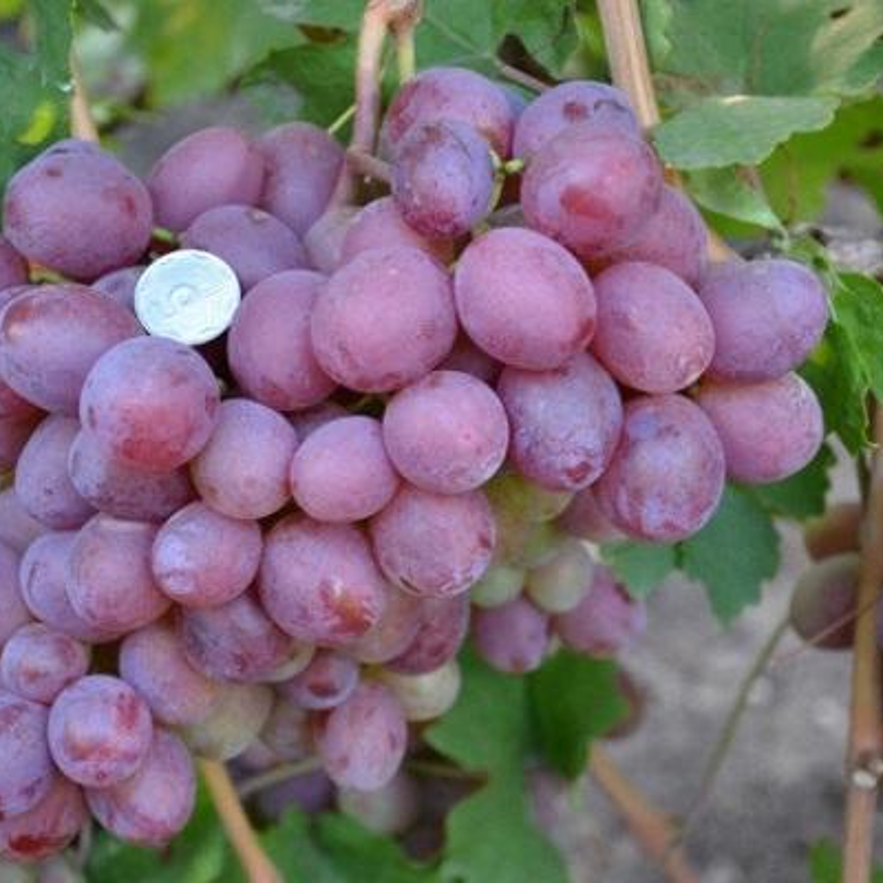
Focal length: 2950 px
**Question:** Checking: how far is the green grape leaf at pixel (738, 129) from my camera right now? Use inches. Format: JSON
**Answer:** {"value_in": 25.1}

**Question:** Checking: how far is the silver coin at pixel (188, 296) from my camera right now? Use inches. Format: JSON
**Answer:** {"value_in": 24.0}

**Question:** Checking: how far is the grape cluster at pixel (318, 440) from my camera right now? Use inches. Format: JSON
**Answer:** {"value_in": 23.5}

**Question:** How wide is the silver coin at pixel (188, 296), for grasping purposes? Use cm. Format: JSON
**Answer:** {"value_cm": 2.2}

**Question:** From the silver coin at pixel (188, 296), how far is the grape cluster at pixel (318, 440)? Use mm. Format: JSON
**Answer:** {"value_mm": 43}

